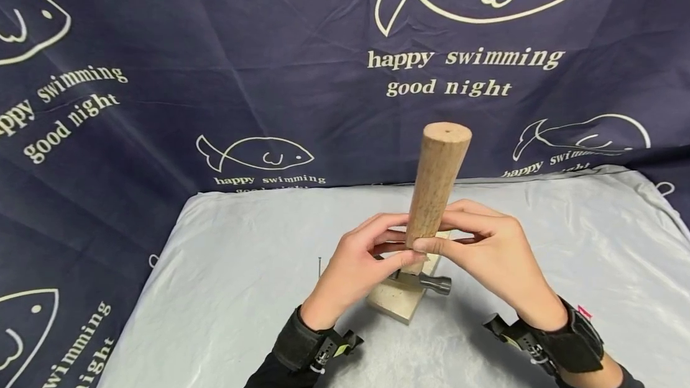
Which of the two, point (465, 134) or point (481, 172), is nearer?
point (465, 134)

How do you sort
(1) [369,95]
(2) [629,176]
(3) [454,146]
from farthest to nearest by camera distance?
(2) [629,176] > (1) [369,95] > (3) [454,146]

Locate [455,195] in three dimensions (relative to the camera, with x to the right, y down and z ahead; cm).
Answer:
(24.7, 0.3, 62.8)

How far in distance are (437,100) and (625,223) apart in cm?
46.5

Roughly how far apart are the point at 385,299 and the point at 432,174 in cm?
31.1

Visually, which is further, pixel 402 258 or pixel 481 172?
pixel 481 172

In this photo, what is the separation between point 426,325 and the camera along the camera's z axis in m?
0.46

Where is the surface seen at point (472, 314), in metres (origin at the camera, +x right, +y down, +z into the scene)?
(0.212, 0.221, 0.456)

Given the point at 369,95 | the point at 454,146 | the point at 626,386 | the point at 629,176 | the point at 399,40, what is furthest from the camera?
the point at 629,176

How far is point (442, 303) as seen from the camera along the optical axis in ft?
1.58

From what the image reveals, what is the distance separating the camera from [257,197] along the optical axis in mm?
710

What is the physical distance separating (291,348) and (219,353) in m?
0.24

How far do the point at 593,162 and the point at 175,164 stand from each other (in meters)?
0.91

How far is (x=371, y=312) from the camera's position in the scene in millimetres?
488

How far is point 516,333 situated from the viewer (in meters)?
0.30

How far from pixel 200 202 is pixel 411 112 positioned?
0.54 m

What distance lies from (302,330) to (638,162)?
729 millimetres

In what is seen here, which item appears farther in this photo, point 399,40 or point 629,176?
point 629,176

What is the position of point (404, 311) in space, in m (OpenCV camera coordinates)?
(0.096, 0.206, 0.447)

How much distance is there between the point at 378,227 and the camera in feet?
1.07

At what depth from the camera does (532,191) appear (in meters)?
0.61

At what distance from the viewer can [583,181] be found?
60.5 centimetres

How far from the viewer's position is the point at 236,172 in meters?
0.67
